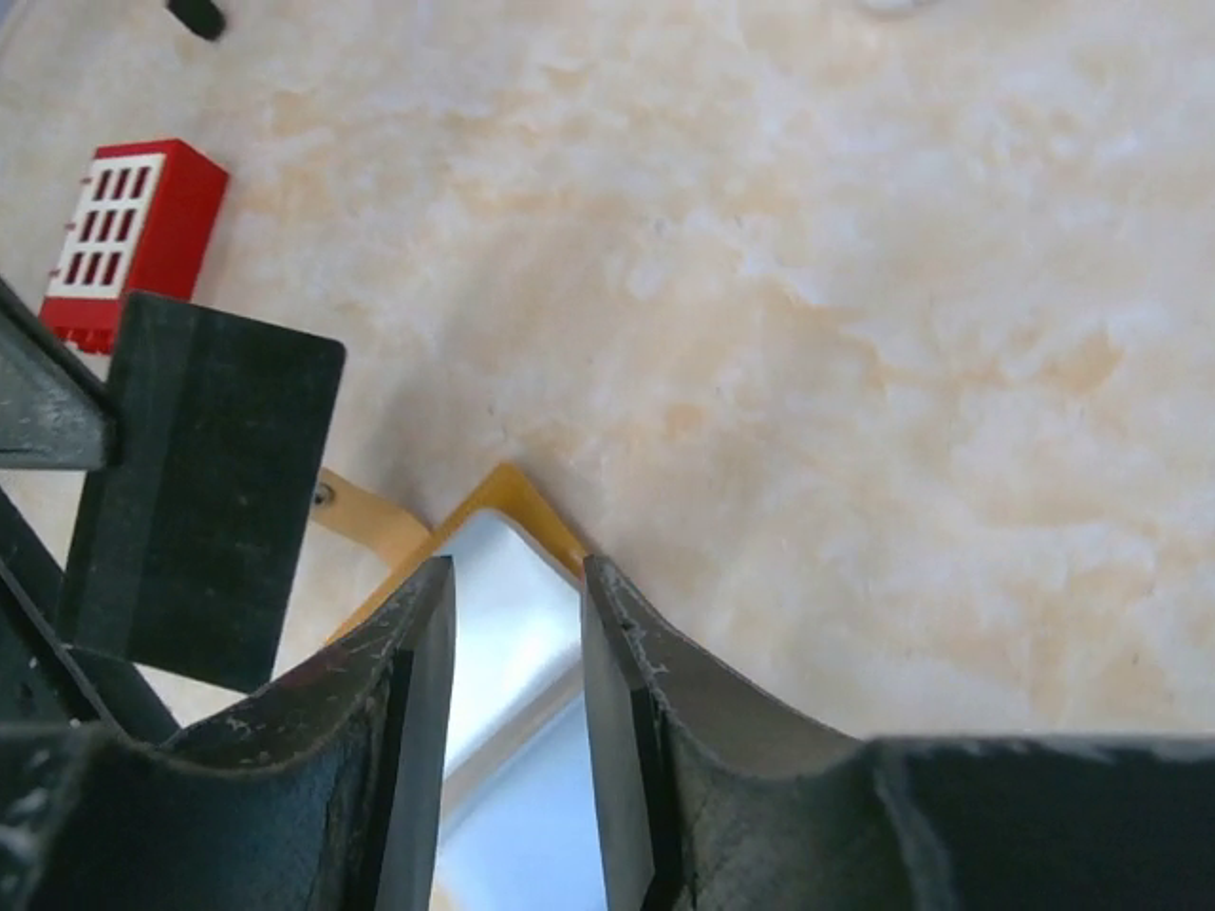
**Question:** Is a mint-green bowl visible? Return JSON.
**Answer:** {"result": false}

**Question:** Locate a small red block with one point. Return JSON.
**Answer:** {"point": [133, 217]}

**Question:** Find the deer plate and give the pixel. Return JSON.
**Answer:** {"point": null}

